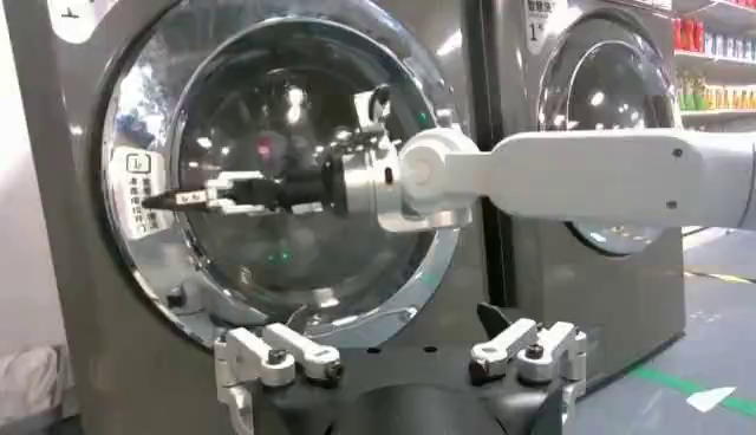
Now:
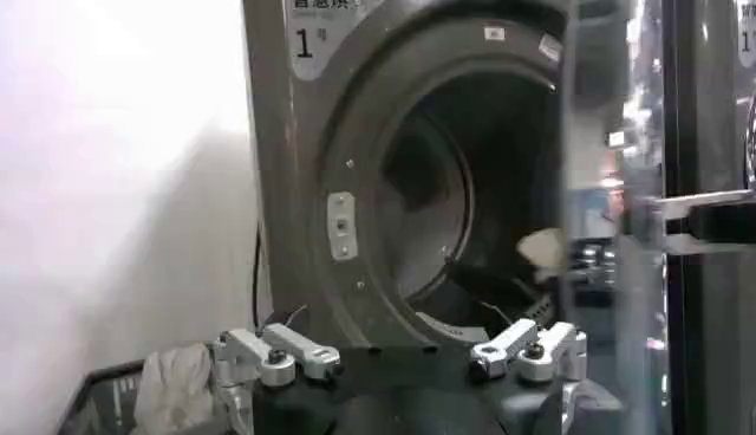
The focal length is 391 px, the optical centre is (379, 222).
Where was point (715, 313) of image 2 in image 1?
[525, 277]
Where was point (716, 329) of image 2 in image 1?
[527, 290]
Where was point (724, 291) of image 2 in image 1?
[532, 257]
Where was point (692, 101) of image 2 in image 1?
[497, 89]
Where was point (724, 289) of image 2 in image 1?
[532, 255]
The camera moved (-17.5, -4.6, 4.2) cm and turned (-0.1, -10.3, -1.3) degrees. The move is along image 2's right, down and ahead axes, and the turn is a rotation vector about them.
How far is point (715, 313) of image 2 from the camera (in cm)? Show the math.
Same point in image 1: (525, 277)
Lens distortion: small
Without the rotation = (525, 277) rotated by (0.1, 10.3, 1.3) degrees = (610, 286)
Disparity in x = 610 - 715 = -105 px
Pixels from centre = 610 - 379 = 231 px
Depth = (focal length · move right - pixels from centre · move ahead) / disparity = (391 · (-17.5) - 231 · 4.2) / (-105) = (-6842.5 - 970.2) / (-105) = -7812.7 / (-105) = 74.4 cm
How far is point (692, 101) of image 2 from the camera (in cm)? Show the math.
Same point in image 1: (497, 89)
Lens distortion: small
Without the rotation = (497, 89) rotated by (0.1, 10.3, 1.3) degrees = (582, 82)
Disparity in x = 582 - 692 = -110 px
Pixels from centre = 582 - 379 = 203 px
Depth = (focal length · move right - pixels from centre · move ahead) / disparity = (391 · (-17.5) - 203 · 4.2) / (-110) = (-6842.5 - 852.6) / (-110) = -7695.1 / (-110) = 70.0 cm
